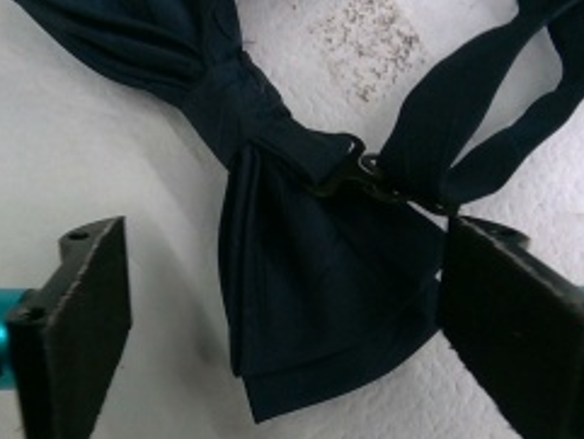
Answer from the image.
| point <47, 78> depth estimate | 4.5 in |
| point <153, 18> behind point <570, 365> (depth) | 1.1 in |
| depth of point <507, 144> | 4.8 in |
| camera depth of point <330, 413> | 4.4 in |
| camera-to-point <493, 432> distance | 4.6 in |
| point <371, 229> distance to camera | 3.9 in |
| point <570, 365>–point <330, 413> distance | 2.2 in |
